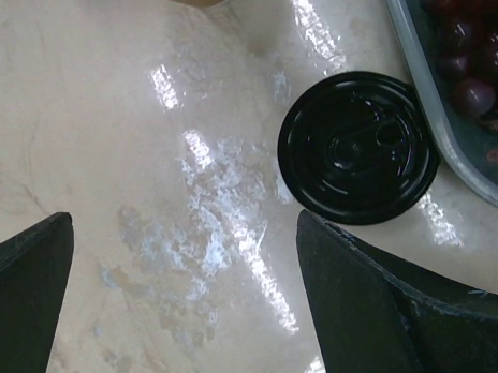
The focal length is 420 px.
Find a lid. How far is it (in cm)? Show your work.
Position in the image: (356, 152)
Endpoints: (328, 78), (381, 221)
Apparent size = sqrt((381 - 328)**2 + (221 - 78)**2) = 153 px
True size ~ 8.8 cm
Distance from the camera = focal length * true size / apparent size = 420 * 8.8 / 153 = 24.2 cm
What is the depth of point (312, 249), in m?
0.129
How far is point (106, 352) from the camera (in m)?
0.361
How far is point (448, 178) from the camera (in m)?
0.256
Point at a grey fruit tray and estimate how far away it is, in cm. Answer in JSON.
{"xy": [473, 145], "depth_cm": 24.0}
